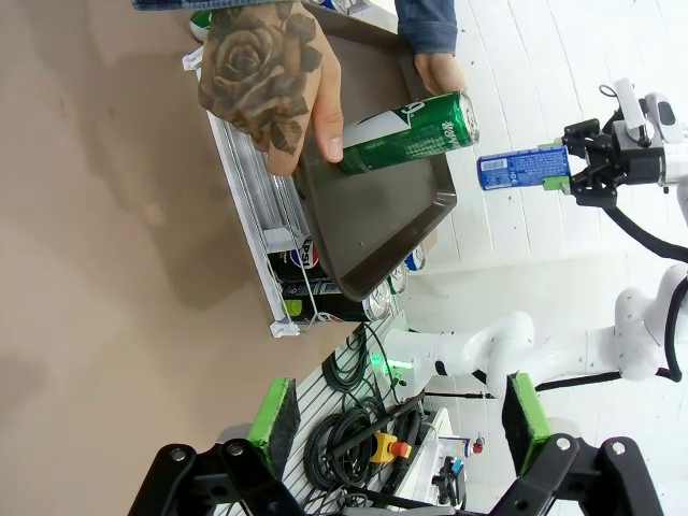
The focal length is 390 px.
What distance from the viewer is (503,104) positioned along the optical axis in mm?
1685

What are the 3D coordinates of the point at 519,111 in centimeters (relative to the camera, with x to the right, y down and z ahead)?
(85.3, -73.2, 165.9)

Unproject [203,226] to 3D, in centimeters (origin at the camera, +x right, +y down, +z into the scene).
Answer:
(-16.0, -4.1, 42.6)

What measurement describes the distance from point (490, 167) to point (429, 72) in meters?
0.193

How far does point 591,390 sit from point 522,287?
717mm

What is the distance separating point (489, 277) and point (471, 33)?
49.81 inches

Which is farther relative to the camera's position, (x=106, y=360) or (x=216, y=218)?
(x=216, y=218)

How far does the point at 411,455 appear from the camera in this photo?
1056mm

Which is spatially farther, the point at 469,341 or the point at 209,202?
the point at 469,341

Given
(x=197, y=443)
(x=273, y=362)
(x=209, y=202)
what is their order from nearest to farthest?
(x=197, y=443)
(x=209, y=202)
(x=273, y=362)

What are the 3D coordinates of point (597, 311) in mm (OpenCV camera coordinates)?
(1306, 251, 1703)

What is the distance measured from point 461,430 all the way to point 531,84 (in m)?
2.027

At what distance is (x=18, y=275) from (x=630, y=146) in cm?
66.7

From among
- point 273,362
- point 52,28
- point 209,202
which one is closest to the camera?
point 52,28

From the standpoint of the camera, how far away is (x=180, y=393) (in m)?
0.377

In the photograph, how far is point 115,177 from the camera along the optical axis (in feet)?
1.095

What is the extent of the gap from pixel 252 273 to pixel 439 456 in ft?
3.198

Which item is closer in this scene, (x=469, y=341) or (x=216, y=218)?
(x=216, y=218)

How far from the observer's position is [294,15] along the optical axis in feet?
0.762

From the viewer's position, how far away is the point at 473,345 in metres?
0.918

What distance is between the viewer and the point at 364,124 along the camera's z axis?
1.222 feet

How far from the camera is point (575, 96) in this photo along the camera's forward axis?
1493 mm

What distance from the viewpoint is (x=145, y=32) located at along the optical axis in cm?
35.5
